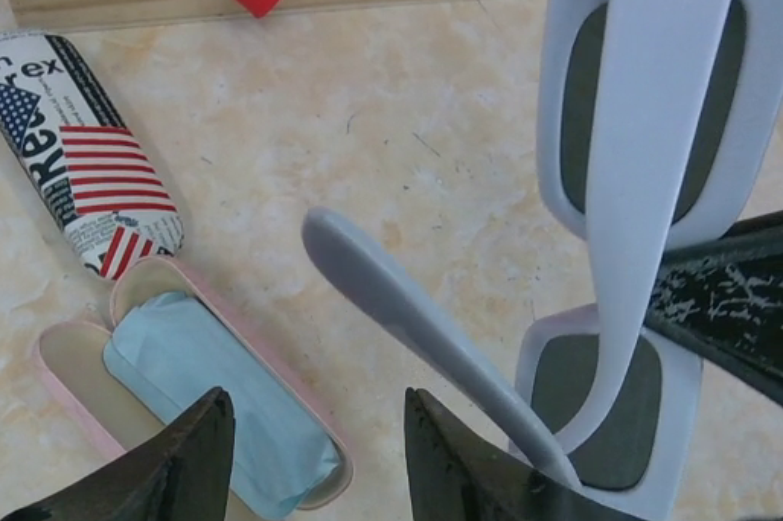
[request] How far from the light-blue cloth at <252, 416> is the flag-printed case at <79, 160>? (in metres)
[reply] 0.164 metres
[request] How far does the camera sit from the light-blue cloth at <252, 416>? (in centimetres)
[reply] 32.6 centimetres
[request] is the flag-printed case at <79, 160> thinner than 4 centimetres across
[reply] No
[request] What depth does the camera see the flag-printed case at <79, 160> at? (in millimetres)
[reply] 312 millimetres
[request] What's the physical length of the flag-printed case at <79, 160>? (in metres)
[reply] 0.147 metres
